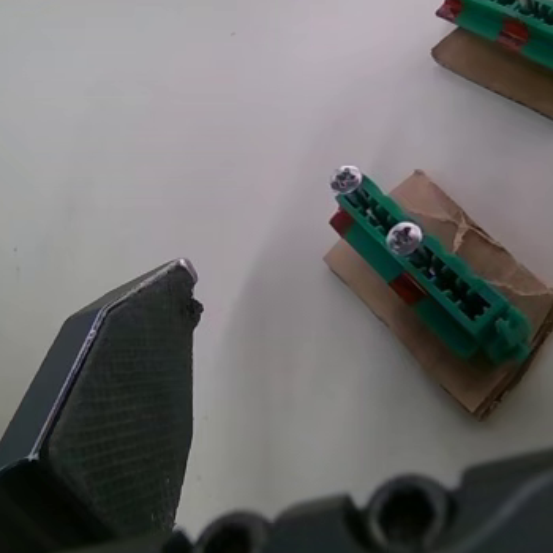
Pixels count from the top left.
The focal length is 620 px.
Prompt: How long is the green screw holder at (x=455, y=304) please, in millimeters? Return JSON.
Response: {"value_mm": 47}

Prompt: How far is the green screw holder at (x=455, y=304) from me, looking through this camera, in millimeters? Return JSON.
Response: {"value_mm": 111}

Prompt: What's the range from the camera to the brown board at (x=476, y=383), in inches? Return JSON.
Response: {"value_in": 4.6}

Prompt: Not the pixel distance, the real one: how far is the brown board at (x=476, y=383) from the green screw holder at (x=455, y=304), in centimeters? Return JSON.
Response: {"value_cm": 1.7}

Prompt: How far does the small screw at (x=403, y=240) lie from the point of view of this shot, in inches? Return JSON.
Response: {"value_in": 4.5}

